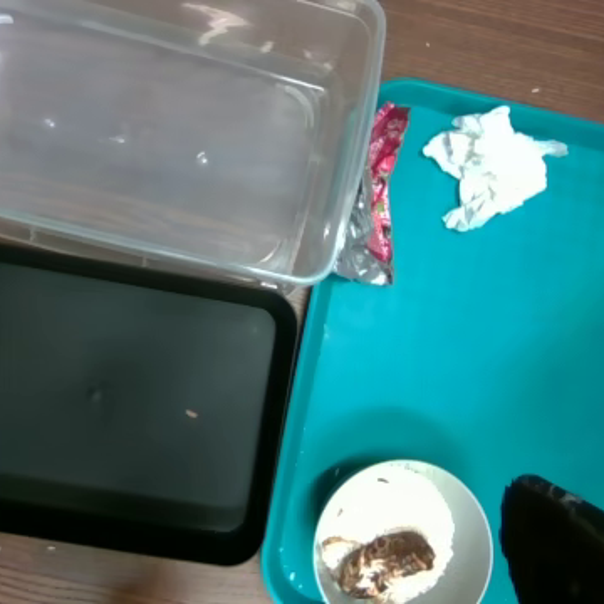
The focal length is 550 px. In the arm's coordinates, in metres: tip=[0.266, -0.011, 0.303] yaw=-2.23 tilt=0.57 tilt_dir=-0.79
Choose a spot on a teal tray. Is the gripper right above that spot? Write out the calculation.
Teal tray: at (475, 371)
Where the gripper would land: (207, 393)
Error right in the picture ≈ 0.205 m
Error up in the picture ≈ 0.017 m
Picture right, in the arm's axes = (cos(yaw), sin(yaw)) = (cos(-2.23), sin(-2.23)) = (-0.612, -0.790)
Picture up, in the arm's axes = (-sin(yaw), cos(yaw)) = (0.790, -0.612)
Move = error right × picture right + error up × picture up = 0.205 × (-0.612, -0.790) + 0.017 × (0.790, -0.612) = (-0.112, -0.172) m
Target = tip + move = (0.266, -0.011) + (-0.112, -0.172) = (0.154, -0.183) m
Length of the move = √((-0.112)² + (-0.172)²) = 0.205 m
Lined up (within 0.02 m)? 0.205 ≥ 0.02, so no
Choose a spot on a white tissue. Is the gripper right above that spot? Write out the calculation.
White tissue: at (490, 156)
Where the gripper would land: (207, 393)
Error right in the picture ≈ 0.206 m
Error up in the picture ≈ 0.175 m
Picture right, in the arm's axes = (cos(yaw), sin(yaw)) = (cos(-2.23), sin(-2.23)) = (-0.612, -0.790)
Picture up, in the arm's axes = (-sin(yaw), cos(yaw)) = (0.790, -0.612)
Move = error right × picture right + error up × picture up = 0.206 × (-0.612, -0.790) + 0.175 × (0.790, -0.612) = (0.012, -0.270) m
Target = tip + move = (0.266, -0.011) + (0.012, -0.270) = (0.278, -0.281) m
Length of the move = √(0.012² + (-0.270)²) = 0.270 m
Lined up (within 0.02 m)? 0.270 ≥ 0.02, so no
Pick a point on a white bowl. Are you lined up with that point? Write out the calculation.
White bowl: at (364, 505)
Where the gripper would land: (207, 393)
Error right in the picture ≈ 0.113 m
Error up in the picture ≈ -0.079 m
Picture right, in the arm's axes = (cos(yaw), sin(yaw)) = (cos(-2.23), sin(-2.23)) = (-0.612, -0.790)
Picture up, in the arm's axes = (-sin(yaw), cos(yaw)) = (0.790, -0.612)
Move = error right × picture right + error up × picture up = 0.113 × (-0.612, -0.790) + (-0.079) × (0.790, -0.612) = (-0.132, -0.041) m
Target = tip + move = (0.266, -0.011) + (-0.132, -0.041) = (0.134, -0.052) m
Length of the move = √((-0.132)² + (-0.041)²) = 0.138 m
Lined up (within 0.02 m)? 0.138 ≥ 0.02, so no
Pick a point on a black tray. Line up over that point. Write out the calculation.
Black tray: at (84, 376)
Where the gripper would land: (207, 393)
Error right in the picture ≈ -0.090 m
Error up in the picture ≈ 0.011 m
Picture right, in the arm's axes = (cos(yaw), sin(yaw)) = (cos(-2.23), sin(-2.23)) = (-0.612, -0.790)
Picture up, in the arm's axes = (-sin(yaw), cos(yaw)) = (0.790, -0.612)
Move = error right × picture right + error up × picture up = -0.090 × (-0.612, -0.790) + 0.011 × (0.790, -0.612) = (0.064, 0.064) m
Target = tip + move = (0.266, -0.011) + (0.064, 0.064) = (0.330, 0.053) m
Length of the move = √(0.064² + 0.064²) = 0.091 m
Already lined up (within 0.02 m)? 0.091 ≥ 0.02, so no
